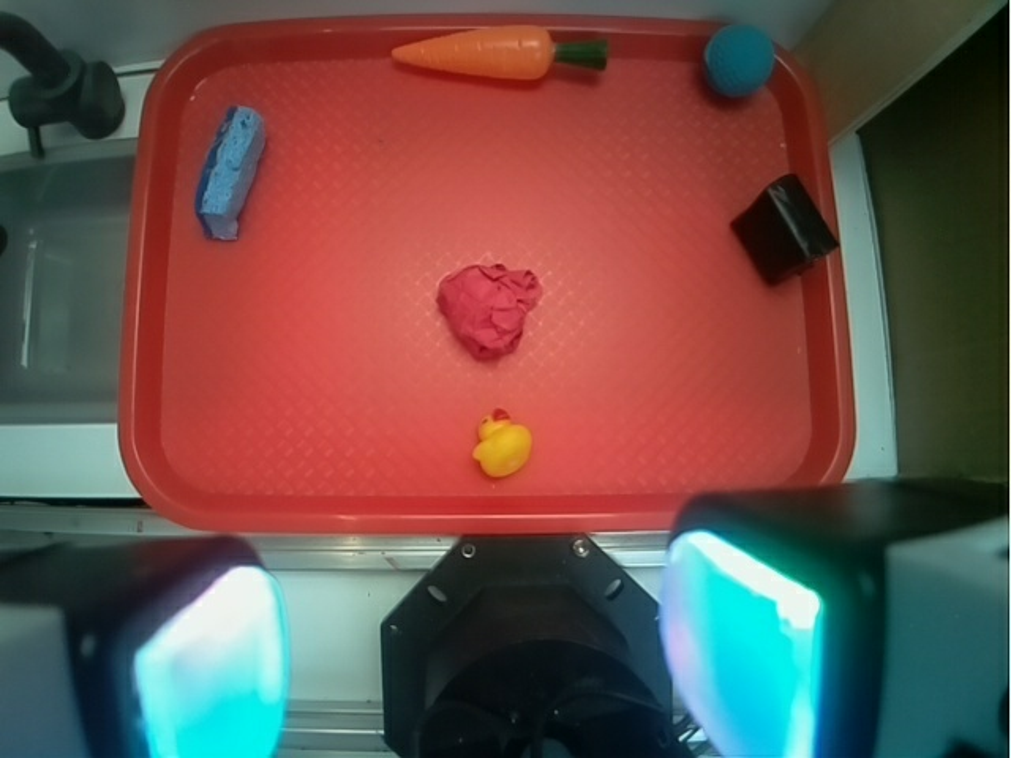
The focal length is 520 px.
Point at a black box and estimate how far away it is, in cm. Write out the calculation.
Position in the image: (784, 231)
Opposite edges: (759, 193), (805, 269)
Span in the image = sqrt((805 - 759)**2 + (269 - 193)**2) = 89 px
Actual span ~ 4.7 cm
Distance = focal length * actual span / span in the image = 520 * 4.7 / 89 = 27.5 cm
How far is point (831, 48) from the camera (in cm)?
28.4
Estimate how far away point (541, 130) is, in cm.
31.6
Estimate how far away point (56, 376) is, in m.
0.30
